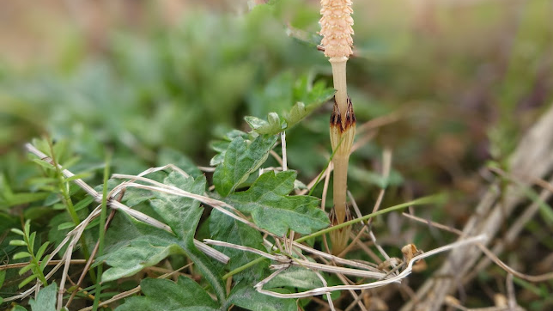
width of the green leaf at x=280, y=205	2 centimeters
breadth of the small green plant at x=29, y=254	1 centimeter
the green leaf at x=280, y=205 distance from the dried seed head at x=336, y=11	6 centimeters
